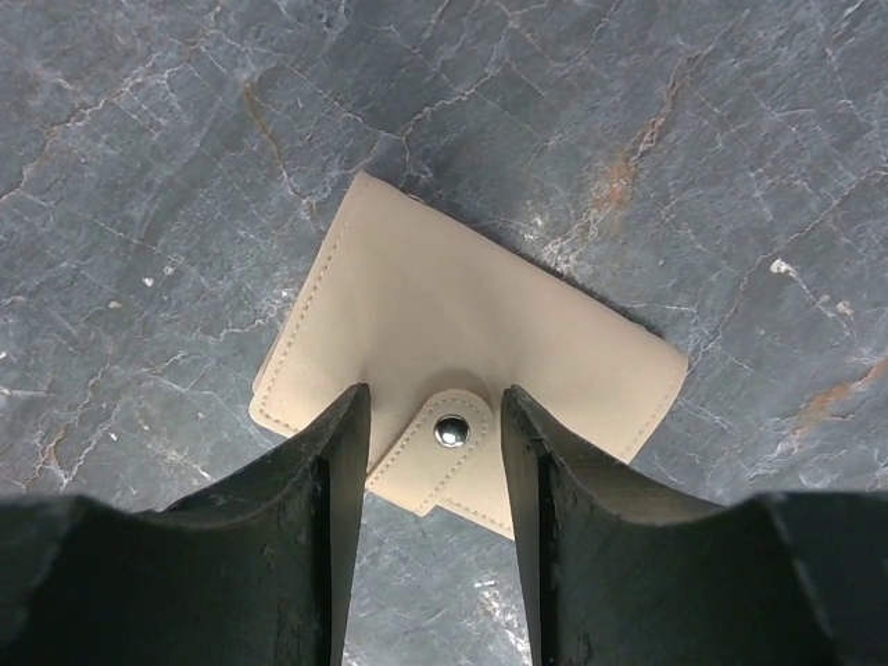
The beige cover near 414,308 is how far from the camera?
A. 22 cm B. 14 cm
B.
